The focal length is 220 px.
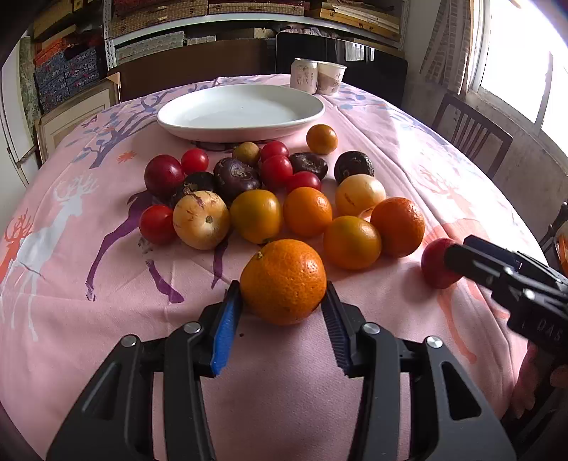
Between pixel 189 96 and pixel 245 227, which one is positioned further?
pixel 189 96

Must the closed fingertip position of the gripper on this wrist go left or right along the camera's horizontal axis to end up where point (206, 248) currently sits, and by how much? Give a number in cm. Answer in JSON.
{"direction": "left", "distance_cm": 5.1}

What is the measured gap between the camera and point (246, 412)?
0.084 m

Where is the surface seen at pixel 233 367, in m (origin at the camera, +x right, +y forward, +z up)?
(-0.026, 0.101, -0.073)

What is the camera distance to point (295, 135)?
278mm

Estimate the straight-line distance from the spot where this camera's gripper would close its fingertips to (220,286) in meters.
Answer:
0.039

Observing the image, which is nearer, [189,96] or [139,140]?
[139,140]

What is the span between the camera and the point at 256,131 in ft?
0.706

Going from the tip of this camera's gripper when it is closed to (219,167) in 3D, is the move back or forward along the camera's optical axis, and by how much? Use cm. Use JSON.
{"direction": "forward", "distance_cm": 4.0}

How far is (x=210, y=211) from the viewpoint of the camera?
138mm

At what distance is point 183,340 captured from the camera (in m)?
0.068

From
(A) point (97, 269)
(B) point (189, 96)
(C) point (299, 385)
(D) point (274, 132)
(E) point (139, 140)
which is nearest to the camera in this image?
(C) point (299, 385)

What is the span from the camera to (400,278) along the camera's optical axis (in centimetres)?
14.1

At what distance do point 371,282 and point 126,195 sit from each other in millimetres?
243

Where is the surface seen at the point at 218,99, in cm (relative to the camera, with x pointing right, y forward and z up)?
(-11.8, 34.4, 25.4)

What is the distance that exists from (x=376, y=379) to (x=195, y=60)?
1.303 m

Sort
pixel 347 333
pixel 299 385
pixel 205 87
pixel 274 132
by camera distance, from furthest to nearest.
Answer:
pixel 205 87 → pixel 274 132 → pixel 299 385 → pixel 347 333

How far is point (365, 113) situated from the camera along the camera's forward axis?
0.376m

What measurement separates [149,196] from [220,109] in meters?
0.228

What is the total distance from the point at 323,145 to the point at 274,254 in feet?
0.587

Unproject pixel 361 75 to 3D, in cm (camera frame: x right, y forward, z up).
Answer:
(49.9, 102.7, 98.9)

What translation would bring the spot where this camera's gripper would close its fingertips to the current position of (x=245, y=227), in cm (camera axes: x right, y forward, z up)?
(-2.3, 1.2, 3.9)

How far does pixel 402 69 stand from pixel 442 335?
167.9cm

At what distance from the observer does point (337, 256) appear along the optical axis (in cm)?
13.4

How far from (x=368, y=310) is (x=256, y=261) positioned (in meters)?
0.079

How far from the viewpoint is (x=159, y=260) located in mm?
143
